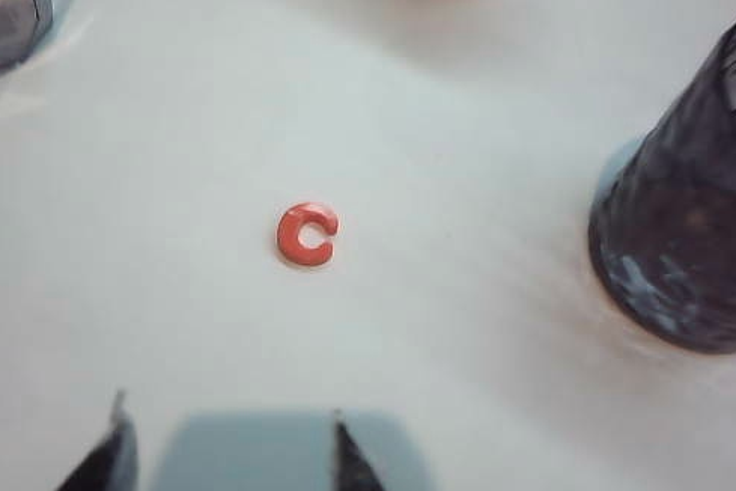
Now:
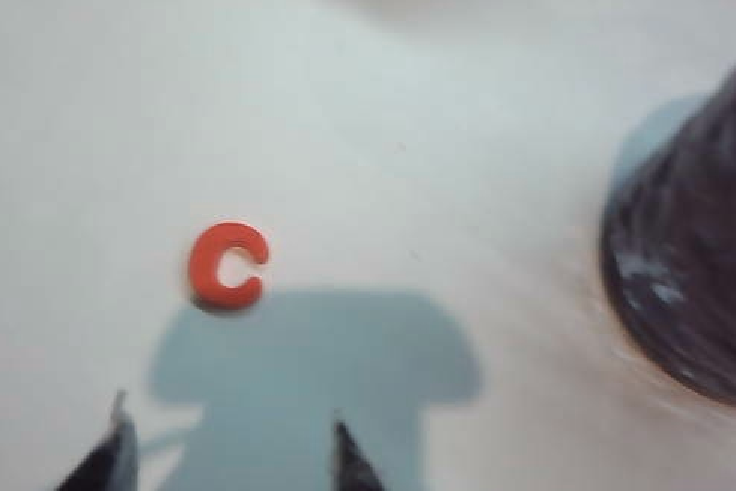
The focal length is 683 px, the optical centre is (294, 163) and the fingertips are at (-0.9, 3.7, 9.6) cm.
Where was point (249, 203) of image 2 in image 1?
[323, 187]
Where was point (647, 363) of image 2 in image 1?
[624, 317]
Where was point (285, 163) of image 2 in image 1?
[350, 163]
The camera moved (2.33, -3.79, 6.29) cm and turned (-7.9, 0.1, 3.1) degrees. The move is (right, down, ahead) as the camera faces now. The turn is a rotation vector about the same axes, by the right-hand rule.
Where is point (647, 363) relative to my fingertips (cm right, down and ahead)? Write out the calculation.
Match in image 1: (624, 317)
Lens distortion: small
Corrected for the turn = (624, 317) rotated by (7.9, -0.1, -3.1) degrees = (621, 203)
Shift in y = 203 - 363 = -160 px
Pixels from centre = 203 - 163 = 40 px
Depth = (focal length · move down - pixels from centre · move ahead) / shift = (683 · (-3.79) - 40 · 6.29) / (-160) = (-2588.57 - 251.6) / (-160) = -2840.17 / (-160) = 17.8 cm
Right of the camera = (x - centre x) · depth / focal length = (647 - 294) · 17.8 / 683 = 9.2 cm
Down from the camera = (y - centre y) · depth / focal length = (363 - 163) · 17.8 / 683 = 5.2 cm
Offset = (right, down, depth) - fingertips = (9.2, 5.2, 17.8) - (-0.9, 3.7, 9.6) = (10.1, 1.5, 8.2) cm
Between the fingers? no
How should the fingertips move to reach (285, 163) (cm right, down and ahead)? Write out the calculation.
Match in image 1: (350, 163)
Lens distortion: small
Corrected for the turn = (350, 163) rotated by (7.9, -0.1, -3.1) degrees = (347, 65)
Shift in y = 65 - 163 = -98 px
Pixels from centre = 65 - 163 = -98 px
Depth = (focal length · move down - pixels from centre · move ahead) / shift = (683 · (-3.79) - (-98) · 6.29) / (-98) = (-2588.57 - (-616.42)) / (-98) = -1972.15 / (-98) = 20.1 cm
Right of the camera = (x - centre x) · depth / focal length = (285 - 294) · 20.1 / 683 = -0.3 cm
Down from the camera = (y - centre y) · depth / focal length = (163 - 163) · 20.1 / 683 = 0.0 cm
Offset = (right, down, depth) - fingertips = (-0.3, 0.0, 20.1) - (-0.9, 3.7, 9.6) = (0.6, -3.7, 10.5) cm
Between the fingers? no
